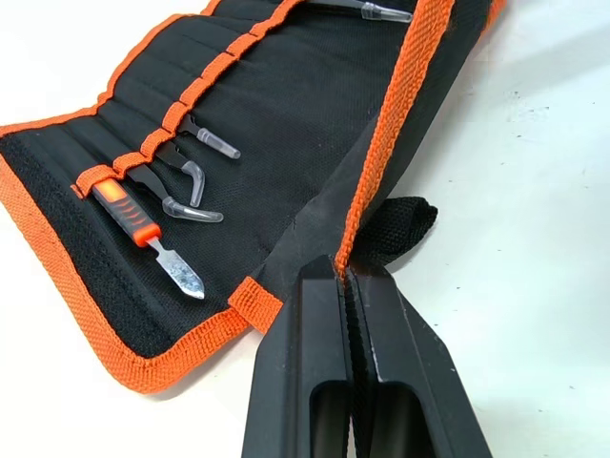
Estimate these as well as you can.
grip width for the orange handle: 11 millimetres
